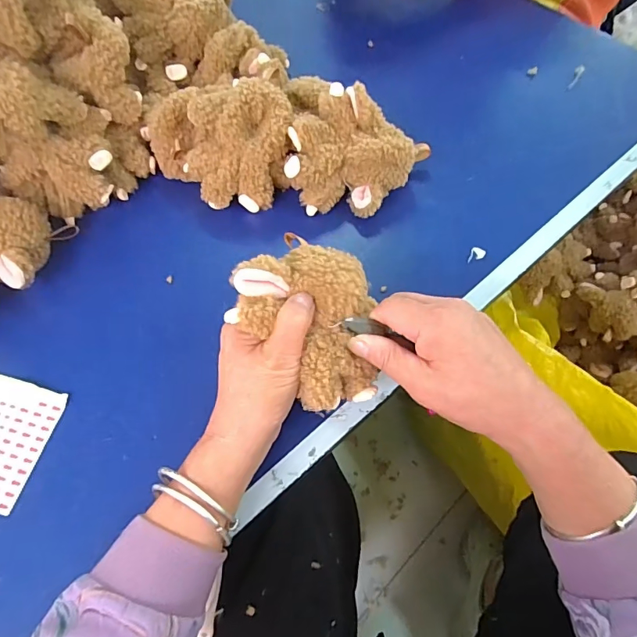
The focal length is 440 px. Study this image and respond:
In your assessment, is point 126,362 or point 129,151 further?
point 129,151

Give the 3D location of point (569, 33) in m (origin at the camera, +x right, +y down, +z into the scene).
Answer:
(0.320, -0.362, 0.558)

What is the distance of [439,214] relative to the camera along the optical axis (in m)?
0.445

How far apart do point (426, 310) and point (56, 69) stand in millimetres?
435

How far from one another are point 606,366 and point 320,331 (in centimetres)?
59.5

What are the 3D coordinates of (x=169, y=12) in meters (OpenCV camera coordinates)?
(-0.158, -0.325, 0.468)

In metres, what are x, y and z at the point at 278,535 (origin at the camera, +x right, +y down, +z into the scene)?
(-0.036, 0.194, 0.387)

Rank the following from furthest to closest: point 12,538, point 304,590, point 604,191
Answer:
1. point 604,191
2. point 304,590
3. point 12,538

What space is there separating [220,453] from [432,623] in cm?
65.4

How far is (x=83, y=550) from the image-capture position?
1.087 feet

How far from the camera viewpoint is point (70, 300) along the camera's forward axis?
0.429 metres

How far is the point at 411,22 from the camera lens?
588 mm

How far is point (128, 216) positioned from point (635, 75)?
608mm

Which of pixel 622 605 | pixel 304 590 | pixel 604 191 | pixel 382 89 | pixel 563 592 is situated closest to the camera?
pixel 622 605

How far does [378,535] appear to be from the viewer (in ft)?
2.630

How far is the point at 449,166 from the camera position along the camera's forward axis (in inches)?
18.54

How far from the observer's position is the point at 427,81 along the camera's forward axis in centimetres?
54.3

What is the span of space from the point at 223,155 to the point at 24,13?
0.201 metres

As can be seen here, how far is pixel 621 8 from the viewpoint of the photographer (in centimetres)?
94.5

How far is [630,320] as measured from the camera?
63.4 centimetres

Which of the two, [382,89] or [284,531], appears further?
[382,89]

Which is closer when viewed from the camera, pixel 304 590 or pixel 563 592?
pixel 563 592

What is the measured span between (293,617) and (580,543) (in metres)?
0.246
